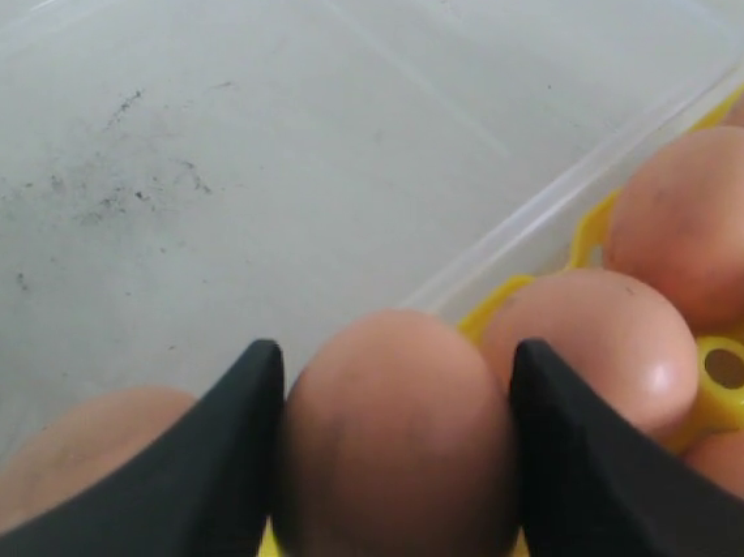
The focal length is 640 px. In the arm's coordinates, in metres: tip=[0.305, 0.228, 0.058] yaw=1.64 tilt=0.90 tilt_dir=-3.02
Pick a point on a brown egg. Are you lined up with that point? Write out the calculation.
Brown egg: at (392, 453)
Going straight down, the gripper lands at: (399, 388)
Offset right in the picture ≈ 0.000 m
Offset up in the picture ≈ -0.017 m
Picture right, in the arm's axes = (cos(yaw), sin(yaw)) = (cos(1.64), sin(1.64)) = (-0.069, 0.998)
Picture up, in the arm's axes = (-sin(yaw), cos(yaw)) = (-0.998, -0.069)
Move = offset right × picture right + offset up × picture up = 0.000 × (-0.069, 0.998) + (-0.017) × (-0.998, -0.069) = (0.017, 0.001) m
New position = tip + move = (0.305, 0.228) + (0.017, 0.001) = (0.322, 0.229) m
Distance to move = √(0.017² + 0.001²) = 0.017 m
Lined up (within 0.02 m)? 0.017 < 0.02, so yes
